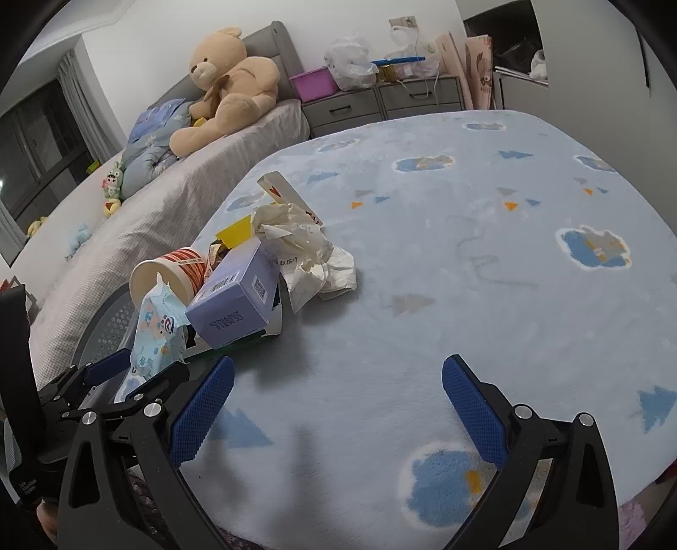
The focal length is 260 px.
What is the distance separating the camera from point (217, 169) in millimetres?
740

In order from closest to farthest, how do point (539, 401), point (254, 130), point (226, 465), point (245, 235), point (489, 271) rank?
point (539, 401) < point (226, 465) < point (489, 271) < point (245, 235) < point (254, 130)

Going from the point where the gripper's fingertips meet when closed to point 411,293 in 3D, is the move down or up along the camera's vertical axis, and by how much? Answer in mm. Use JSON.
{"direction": "up", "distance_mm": 29}

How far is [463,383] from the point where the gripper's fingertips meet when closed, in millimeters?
63

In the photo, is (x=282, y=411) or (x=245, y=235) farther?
(x=245, y=235)

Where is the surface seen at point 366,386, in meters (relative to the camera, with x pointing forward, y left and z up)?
(0.149, -0.017, -0.062)

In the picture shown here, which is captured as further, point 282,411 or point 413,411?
point 282,411

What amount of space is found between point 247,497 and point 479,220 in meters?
0.287

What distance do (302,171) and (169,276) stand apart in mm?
311

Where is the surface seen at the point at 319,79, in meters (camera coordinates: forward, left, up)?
(1.138, 0.110, 1.158)

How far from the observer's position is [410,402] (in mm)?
133

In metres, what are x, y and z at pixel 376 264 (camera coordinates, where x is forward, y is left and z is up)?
(0.216, -0.031, 0.016)

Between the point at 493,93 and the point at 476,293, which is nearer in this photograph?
the point at 476,293

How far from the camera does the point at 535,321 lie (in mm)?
134

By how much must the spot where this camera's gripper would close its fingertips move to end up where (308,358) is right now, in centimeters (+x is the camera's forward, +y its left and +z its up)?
(4.6, 2.2, -1.5)

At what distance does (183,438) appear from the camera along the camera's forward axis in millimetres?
61

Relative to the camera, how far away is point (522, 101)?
0.719m

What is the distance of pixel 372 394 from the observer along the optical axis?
14.4cm

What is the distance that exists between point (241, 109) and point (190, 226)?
62.1 cm

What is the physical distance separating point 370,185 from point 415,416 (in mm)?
272

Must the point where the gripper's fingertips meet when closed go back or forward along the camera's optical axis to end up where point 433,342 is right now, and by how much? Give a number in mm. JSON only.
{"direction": "forward", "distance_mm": 25}

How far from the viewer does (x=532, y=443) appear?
1.87 inches

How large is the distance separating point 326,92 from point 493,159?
4.440 feet

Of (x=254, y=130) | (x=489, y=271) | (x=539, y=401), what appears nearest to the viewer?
(x=539, y=401)

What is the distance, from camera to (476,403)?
77 millimetres

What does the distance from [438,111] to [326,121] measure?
65.9cm

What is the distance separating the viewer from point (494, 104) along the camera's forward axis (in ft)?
3.261
